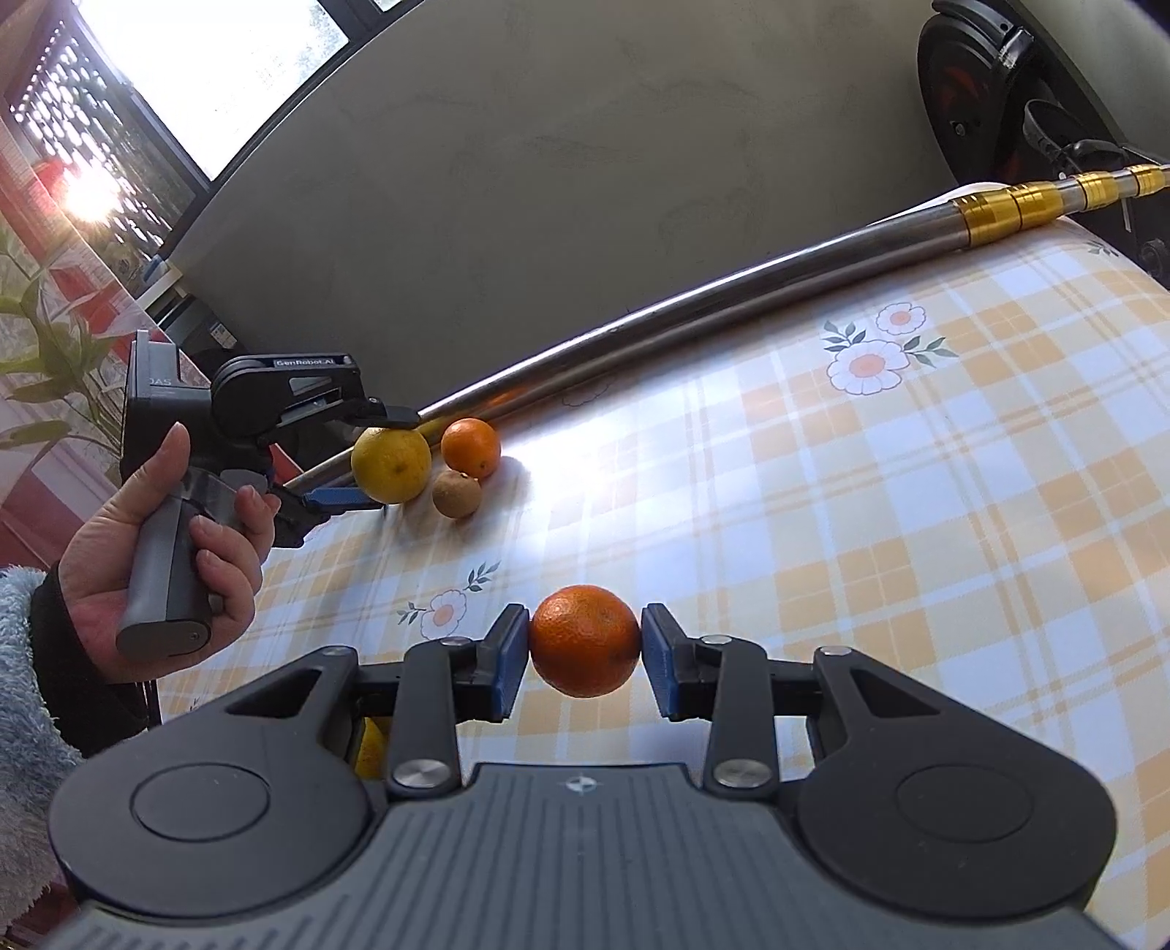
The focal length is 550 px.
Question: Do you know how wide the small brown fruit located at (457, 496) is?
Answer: Approx. 1.1in.

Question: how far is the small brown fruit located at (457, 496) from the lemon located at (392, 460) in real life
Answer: Approx. 2.6in.

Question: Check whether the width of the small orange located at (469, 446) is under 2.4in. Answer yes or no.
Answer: Yes.

